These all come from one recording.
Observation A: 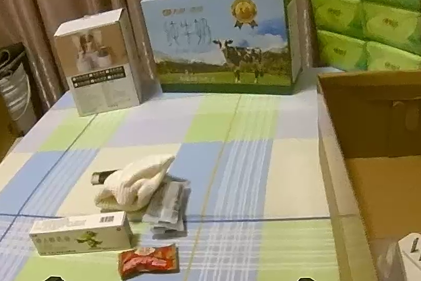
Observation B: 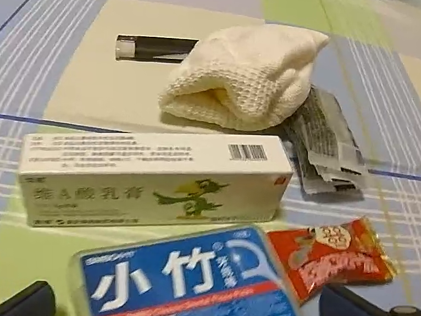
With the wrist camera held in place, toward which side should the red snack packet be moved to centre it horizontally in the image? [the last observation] Left
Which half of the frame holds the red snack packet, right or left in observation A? Left
